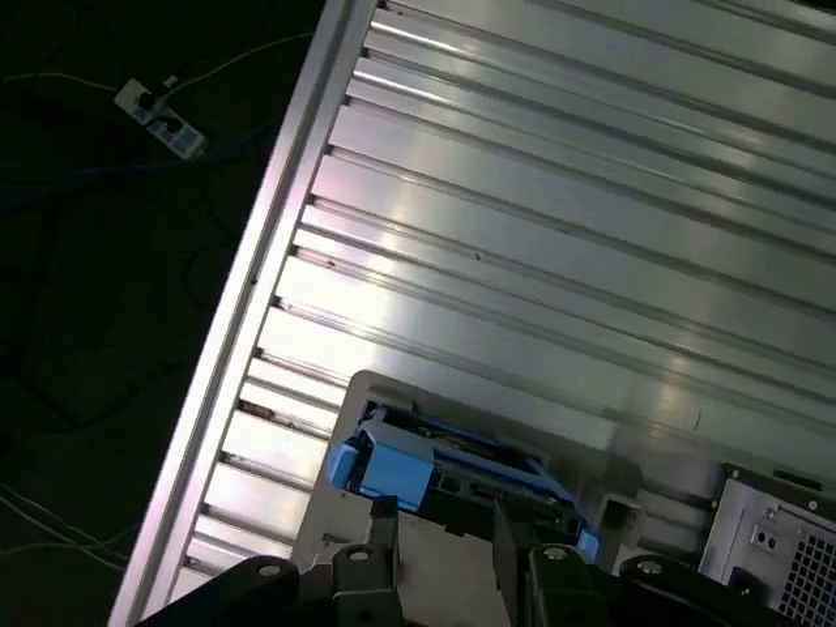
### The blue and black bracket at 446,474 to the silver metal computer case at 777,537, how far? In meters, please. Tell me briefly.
About 0.244 m, straight-line.

